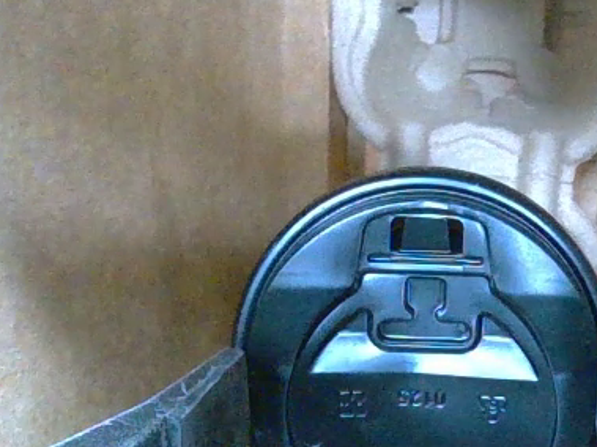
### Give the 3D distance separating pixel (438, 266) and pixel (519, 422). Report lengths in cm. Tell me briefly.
About 3.8 centimetres.

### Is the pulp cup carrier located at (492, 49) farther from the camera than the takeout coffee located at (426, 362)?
Yes

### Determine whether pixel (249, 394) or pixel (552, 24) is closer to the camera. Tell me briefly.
Pixel (249, 394) is closest.

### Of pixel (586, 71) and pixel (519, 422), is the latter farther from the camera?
No

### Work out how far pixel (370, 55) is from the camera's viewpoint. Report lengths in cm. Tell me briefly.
That's 24.9 centimetres.

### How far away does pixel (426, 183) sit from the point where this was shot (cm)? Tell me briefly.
Roughly 13.4 centimetres.

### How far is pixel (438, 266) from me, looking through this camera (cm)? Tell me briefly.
It's 13.5 centimetres away.

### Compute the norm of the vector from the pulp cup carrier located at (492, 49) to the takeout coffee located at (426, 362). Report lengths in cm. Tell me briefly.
About 14.7 centimetres, straight-line.

